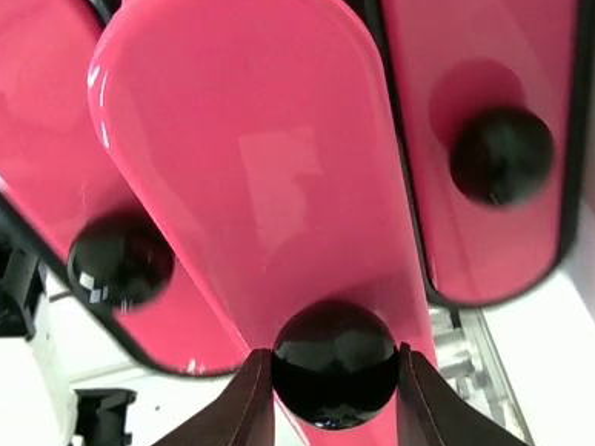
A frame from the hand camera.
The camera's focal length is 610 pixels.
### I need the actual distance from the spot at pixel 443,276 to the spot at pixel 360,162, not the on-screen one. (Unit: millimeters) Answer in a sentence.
From the spot at pixel 443,276 to the spot at pixel 360,162 it is 128 mm.

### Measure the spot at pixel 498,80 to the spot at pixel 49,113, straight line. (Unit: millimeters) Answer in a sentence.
The segment joining the spot at pixel 498,80 and the spot at pixel 49,113 has a length of 122 mm.

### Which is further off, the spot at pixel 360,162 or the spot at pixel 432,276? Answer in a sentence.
Checking the spot at pixel 360,162 against the spot at pixel 432,276, the farther from the camera turns out to be the spot at pixel 432,276.

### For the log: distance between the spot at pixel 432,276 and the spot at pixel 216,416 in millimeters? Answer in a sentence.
The spot at pixel 432,276 and the spot at pixel 216,416 are 146 mm apart.

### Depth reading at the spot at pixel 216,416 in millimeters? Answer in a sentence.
In this image, the depth of the spot at pixel 216,416 is roughly 99 mm.

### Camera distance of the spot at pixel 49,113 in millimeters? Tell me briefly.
The spot at pixel 49,113 sits 165 mm from the camera.

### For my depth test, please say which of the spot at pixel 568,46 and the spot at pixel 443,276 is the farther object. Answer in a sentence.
Checking the spot at pixel 568,46 against the spot at pixel 443,276, the farther from the camera turns out to be the spot at pixel 443,276.

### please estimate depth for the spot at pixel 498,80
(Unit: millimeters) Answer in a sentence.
Relative to the camera, the spot at pixel 498,80 sits at a depth of 170 mm.

